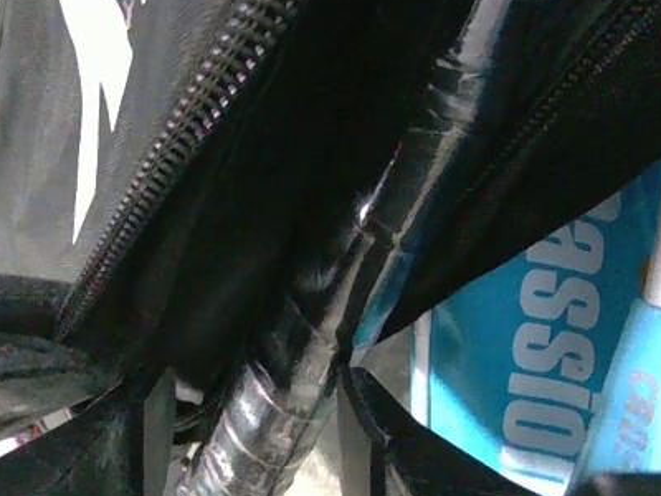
Of the point at x=400, y=352 and the point at x=357, y=35, which sits deeper in the scene? the point at x=400, y=352
distance the point at x=314, y=467 and the point at x=2, y=280 145 mm
What is the distance between the camera and the point at x=314, y=467? 224 mm
In this picture, how far from the camera is the point at x=225, y=458? 132 mm
Distance of the point at x=653, y=33 from the lens? 83 mm
